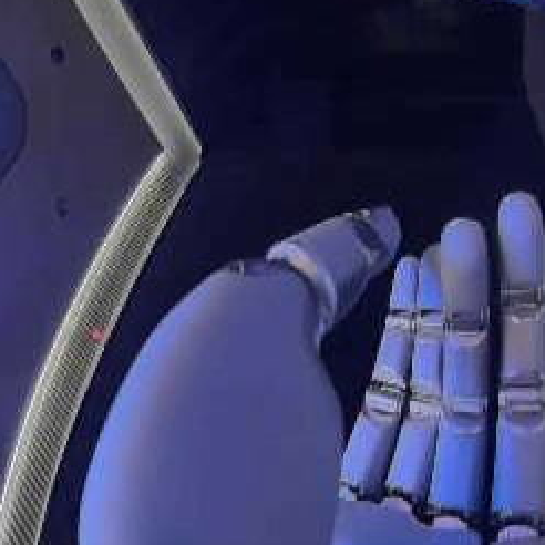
Q: How far is pixel (125, 122) from where the picture was taken? Measure in m.
A: 1.42m
Q: Estimate the distance between the camera and pixel (103, 209). Measure in m.
A: 1.38m
Q: Give me the range from the camera to pixel (153, 134). Measure in m.
A: 1.53m
Q: For this image, determine the depth of pixel (56, 324). Measure in m.
A: 1.24m
Q: quick check: pixel (151, 63) or pixel (76, 169) closer to cam?
A: pixel (76, 169)
Q: What's the camera's distance to pixel (91, 145)? Measure in m.
A: 1.31m
Q: Report the point-to-point distance between pixel (125, 122) and pixel (103, 209). Measure in m.
A: 0.37m
